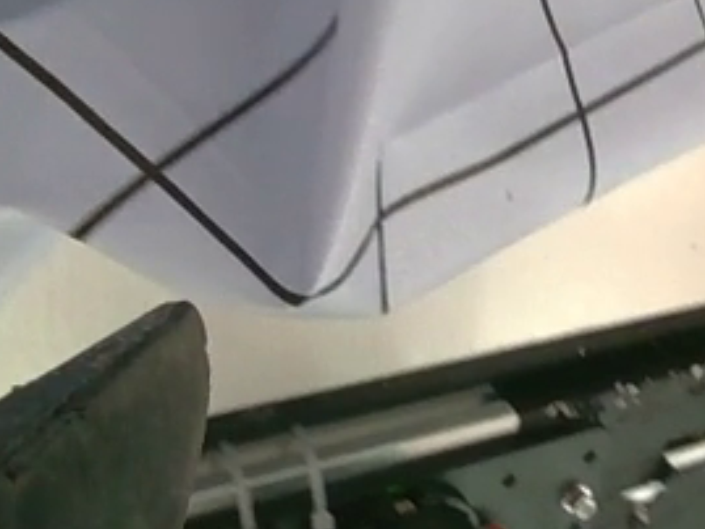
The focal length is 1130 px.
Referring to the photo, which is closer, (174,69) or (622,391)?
(174,69)

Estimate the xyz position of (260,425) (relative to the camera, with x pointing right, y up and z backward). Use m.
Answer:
(-0.030, -0.057, -0.413)

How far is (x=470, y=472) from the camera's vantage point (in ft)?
1.486

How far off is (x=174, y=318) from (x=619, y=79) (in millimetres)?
228

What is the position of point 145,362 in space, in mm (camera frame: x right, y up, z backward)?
(-22, -10, -128)

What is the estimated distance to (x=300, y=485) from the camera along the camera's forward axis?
42.4 centimetres

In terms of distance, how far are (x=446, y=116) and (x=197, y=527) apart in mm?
194

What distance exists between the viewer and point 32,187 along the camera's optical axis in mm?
279

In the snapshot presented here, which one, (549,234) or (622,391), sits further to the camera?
(622,391)

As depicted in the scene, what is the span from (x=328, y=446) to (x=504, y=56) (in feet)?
0.600

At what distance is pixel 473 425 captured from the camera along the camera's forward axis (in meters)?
0.450

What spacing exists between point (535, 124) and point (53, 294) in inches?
5.99

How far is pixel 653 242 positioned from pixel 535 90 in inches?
6.36

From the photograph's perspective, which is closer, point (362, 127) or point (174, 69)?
point (362, 127)

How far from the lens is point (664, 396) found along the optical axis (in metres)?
0.494

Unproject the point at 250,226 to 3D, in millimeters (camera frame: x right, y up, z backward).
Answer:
(-20, 8, -239)

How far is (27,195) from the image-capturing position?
0.280 m

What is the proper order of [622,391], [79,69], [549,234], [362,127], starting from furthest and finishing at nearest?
[622,391] → [549,234] → [79,69] → [362,127]

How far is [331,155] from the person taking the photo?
0.236 meters

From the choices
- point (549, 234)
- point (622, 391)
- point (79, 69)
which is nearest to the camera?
point (79, 69)

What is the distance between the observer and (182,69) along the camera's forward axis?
0.284m

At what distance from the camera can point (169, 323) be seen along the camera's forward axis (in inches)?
5.38

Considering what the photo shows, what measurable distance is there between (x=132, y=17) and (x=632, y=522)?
35.6 centimetres
